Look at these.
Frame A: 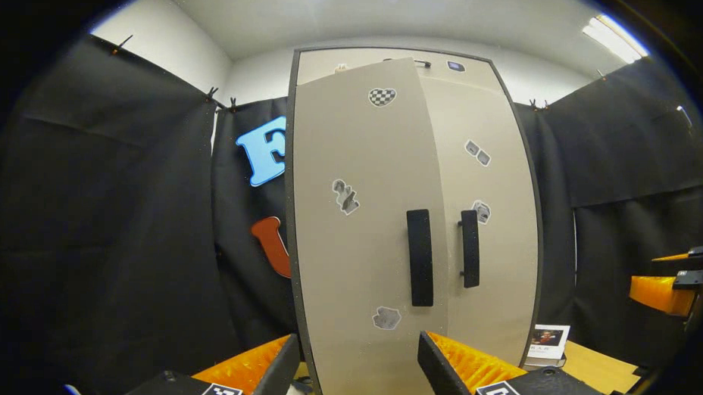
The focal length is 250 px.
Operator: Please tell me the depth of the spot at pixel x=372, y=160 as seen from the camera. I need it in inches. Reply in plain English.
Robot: From the lens, the spot at pixel x=372, y=160 is about 15.7 inches away.
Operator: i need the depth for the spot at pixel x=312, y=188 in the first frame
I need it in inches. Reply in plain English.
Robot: Judging by eye, the spot at pixel x=312, y=188 in the first frame is 16.8 inches from the camera.
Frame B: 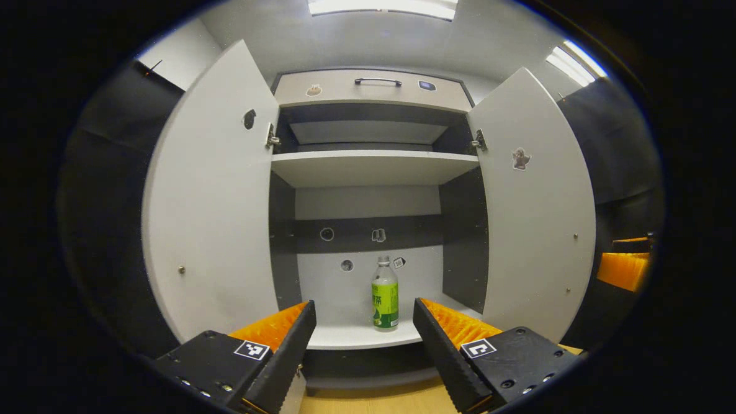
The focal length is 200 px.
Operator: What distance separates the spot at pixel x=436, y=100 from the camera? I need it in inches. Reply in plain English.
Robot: Along the camera's viewing axis, the spot at pixel x=436, y=100 is 15.7 inches out.
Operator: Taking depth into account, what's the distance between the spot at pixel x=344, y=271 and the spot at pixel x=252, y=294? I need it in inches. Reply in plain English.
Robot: The distance separating the spot at pixel x=344, y=271 and the spot at pixel x=252, y=294 is roughly 14.5 inches.
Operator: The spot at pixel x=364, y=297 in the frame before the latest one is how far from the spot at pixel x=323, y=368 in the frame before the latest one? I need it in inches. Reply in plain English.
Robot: From the spot at pixel x=323, y=368 in the frame before the latest one to the spot at pixel x=364, y=297 in the frame before the latest one it is 8.0 inches.
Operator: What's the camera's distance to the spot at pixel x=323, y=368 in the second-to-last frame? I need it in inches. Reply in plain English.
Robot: The camera depth at the spot at pixel x=323, y=368 in the second-to-last frame is 14.4 inches.
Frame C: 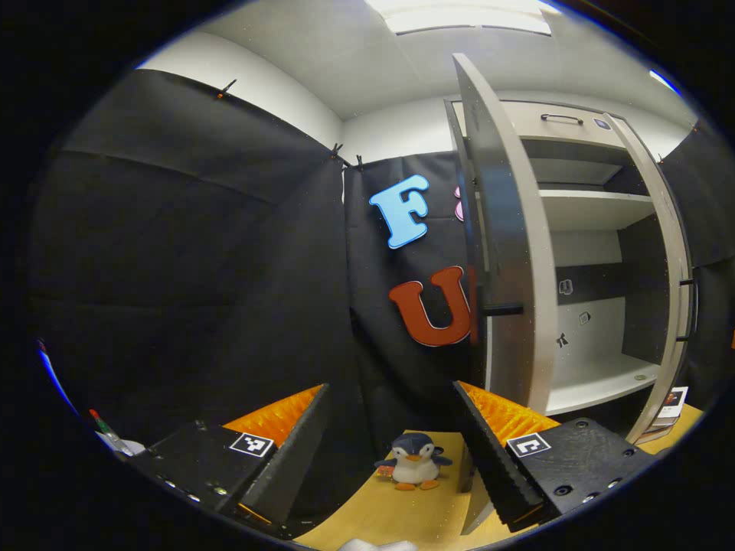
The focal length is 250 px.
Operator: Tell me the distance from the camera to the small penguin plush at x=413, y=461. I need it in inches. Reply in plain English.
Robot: The small penguin plush at x=413, y=461 is at a depth of 18.3 inches.
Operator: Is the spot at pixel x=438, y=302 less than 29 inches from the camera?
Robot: No.
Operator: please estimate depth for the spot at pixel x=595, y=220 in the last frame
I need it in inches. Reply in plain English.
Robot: From where the picture was taken, the spot at pixel x=595, y=220 in the last frame is about 15.2 inches away.
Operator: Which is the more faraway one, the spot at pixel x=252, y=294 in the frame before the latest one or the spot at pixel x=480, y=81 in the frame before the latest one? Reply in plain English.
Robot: Of the spot at pixel x=252, y=294 in the frame before the latest one and the spot at pixel x=480, y=81 in the frame before the latest one, the one with the larger depth is the spot at pixel x=480, y=81 in the frame before the latest one.
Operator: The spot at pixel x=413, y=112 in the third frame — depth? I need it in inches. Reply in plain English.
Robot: The camera is separated from the spot at pixel x=413, y=112 in the third frame by 55.5 inches.
